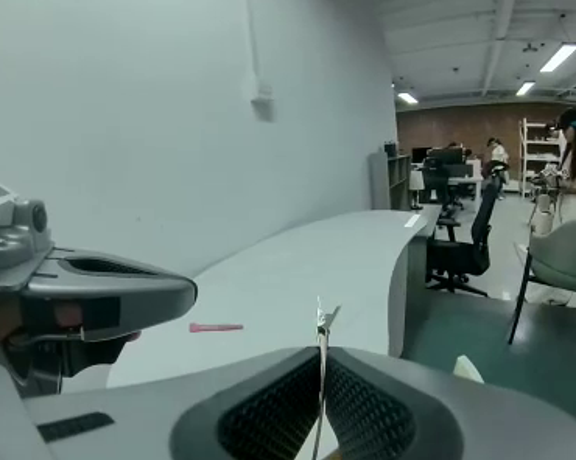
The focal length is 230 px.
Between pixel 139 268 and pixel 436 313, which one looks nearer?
pixel 139 268

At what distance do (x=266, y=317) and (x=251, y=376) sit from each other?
420 mm

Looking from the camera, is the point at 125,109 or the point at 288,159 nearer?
the point at 125,109

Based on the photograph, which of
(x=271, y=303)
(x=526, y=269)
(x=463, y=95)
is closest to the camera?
(x=271, y=303)

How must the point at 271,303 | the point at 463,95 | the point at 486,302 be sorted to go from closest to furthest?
the point at 271,303
the point at 486,302
the point at 463,95

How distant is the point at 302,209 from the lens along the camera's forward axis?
1.148m

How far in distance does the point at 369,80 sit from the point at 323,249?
1663 millimetres

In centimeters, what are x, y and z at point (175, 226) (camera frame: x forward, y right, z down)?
(69.6, -34.0, -1.2)

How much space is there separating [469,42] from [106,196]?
4.129 m

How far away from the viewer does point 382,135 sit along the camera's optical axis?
1913mm

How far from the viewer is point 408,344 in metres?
1.182

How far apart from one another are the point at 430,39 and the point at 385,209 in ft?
9.157

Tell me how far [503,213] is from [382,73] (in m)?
3.652

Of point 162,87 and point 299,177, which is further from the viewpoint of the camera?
point 299,177

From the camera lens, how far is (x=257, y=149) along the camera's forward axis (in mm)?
910

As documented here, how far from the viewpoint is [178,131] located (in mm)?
671

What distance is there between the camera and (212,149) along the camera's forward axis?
76.7cm

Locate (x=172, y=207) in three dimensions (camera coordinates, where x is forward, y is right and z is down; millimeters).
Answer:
(684, -345, -66)

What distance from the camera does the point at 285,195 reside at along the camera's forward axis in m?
1.052

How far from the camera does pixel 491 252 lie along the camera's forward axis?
7.415ft

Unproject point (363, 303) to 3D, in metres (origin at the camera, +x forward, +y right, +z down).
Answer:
(0.460, 0.153, 0.154)

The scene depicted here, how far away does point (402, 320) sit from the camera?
1.046 metres

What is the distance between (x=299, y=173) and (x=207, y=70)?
58.7 cm
